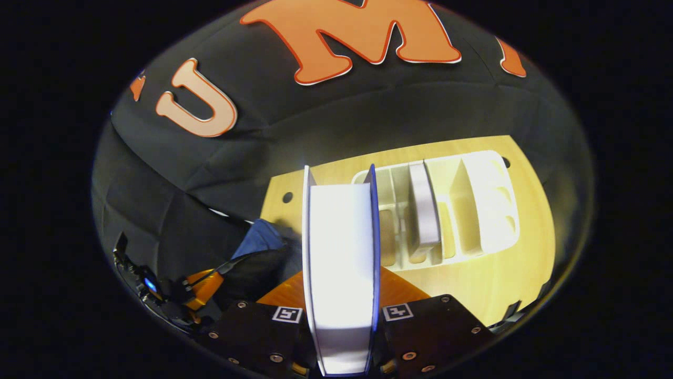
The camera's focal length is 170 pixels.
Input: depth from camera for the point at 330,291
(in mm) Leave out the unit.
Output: 78
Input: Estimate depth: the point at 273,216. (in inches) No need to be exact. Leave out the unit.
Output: 26
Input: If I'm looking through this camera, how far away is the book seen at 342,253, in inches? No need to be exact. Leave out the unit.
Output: 3
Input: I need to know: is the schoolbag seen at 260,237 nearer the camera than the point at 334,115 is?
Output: no
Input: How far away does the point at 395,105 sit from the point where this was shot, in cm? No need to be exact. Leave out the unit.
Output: 33
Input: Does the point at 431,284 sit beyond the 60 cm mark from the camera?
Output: no
